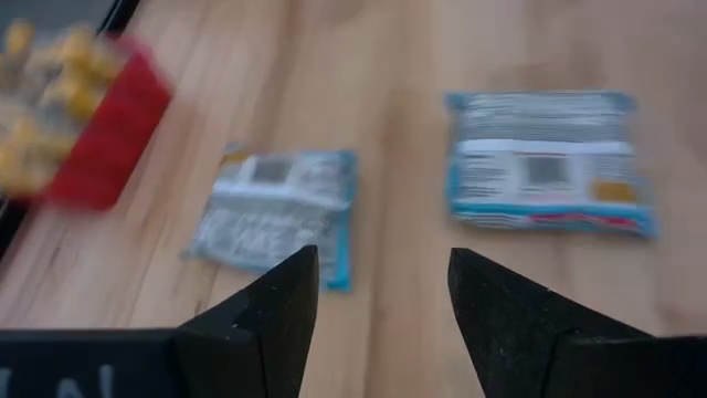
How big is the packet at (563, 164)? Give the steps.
Real size ≈ 12.5 cm
Endpoints: (448, 166), (633, 164)
Size in the image = √((633 - 448)² + (166 - 164)²) = 185 px
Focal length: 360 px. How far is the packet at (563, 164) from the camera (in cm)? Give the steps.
Depth = focal length · real size / size in the image = 360 · 12.5 / 185 = 24.3 cm
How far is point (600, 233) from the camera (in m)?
0.259
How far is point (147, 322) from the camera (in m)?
0.298
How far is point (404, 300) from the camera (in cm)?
26.6
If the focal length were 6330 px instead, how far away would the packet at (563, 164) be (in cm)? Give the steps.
Depth = focal length · real size / size in the image = 6330 · 12.5 / 185 = 427.7 cm
